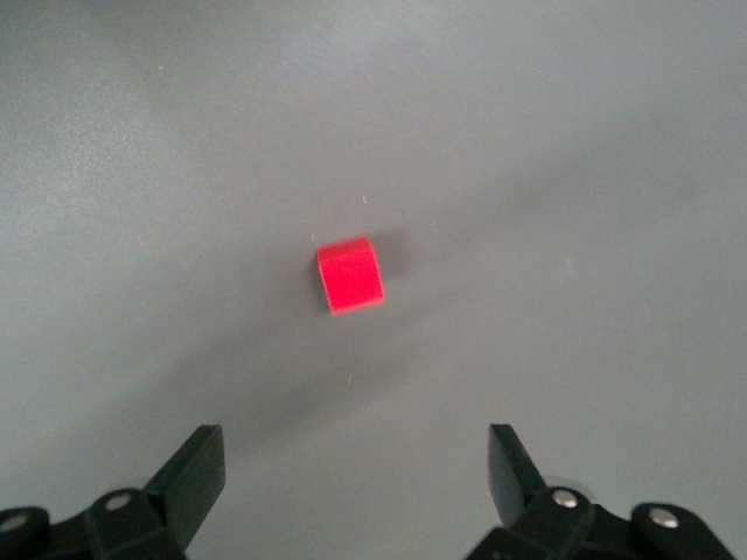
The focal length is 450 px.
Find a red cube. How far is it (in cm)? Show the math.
Pixel: (348, 268)
Opposite edges: (342, 242), (358, 308)
Size in pixels = sqrt((358 - 342)^2 + (308 - 242)^2) = 68 px
Actual size: about 4.4 cm
Depth = focal length * actual size / size in pixels = 450 * 4.4 / 68 = 29.1 cm
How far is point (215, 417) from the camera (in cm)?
33.2
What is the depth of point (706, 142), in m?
0.322
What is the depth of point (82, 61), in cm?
25.0
